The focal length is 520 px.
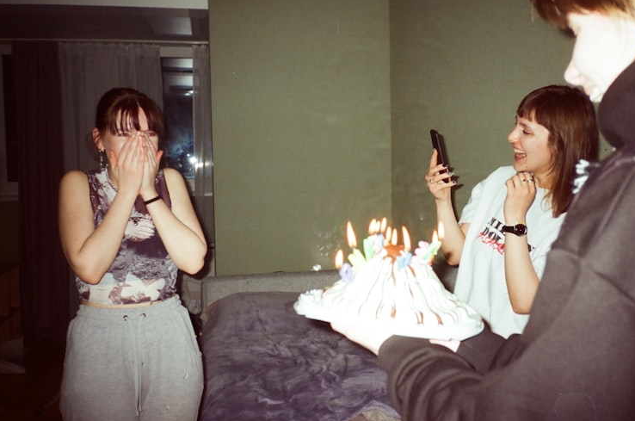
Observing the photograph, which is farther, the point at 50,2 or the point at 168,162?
the point at 168,162

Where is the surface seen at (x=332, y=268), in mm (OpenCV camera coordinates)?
(142, 520, 4747)

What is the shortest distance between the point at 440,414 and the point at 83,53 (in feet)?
20.6

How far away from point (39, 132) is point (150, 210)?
4.72m

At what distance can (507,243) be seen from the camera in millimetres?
1828

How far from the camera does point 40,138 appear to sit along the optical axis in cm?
589

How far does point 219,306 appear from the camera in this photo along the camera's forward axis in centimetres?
391

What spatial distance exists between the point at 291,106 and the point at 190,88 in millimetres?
2248

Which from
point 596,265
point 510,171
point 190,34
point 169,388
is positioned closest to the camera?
point 596,265

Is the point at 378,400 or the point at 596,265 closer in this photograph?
the point at 596,265

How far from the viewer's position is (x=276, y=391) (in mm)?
2588

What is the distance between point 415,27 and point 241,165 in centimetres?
188

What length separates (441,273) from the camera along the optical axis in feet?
11.3

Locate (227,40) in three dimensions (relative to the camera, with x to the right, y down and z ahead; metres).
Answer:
(-0.77, -1.47, 4.55)

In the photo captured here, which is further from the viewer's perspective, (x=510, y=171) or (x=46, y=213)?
(x=46, y=213)

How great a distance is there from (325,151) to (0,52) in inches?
161

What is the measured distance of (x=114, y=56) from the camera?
19.7 ft

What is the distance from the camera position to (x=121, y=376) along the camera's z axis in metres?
1.83

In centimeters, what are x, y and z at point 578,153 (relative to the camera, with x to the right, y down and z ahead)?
(101, -22, 195)

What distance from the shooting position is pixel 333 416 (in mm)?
2316

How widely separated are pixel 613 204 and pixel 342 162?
4232 mm

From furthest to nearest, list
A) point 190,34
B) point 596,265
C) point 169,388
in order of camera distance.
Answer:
point 190,34 > point 169,388 > point 596,265

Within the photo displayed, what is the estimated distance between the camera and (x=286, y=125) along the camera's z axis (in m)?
4.67
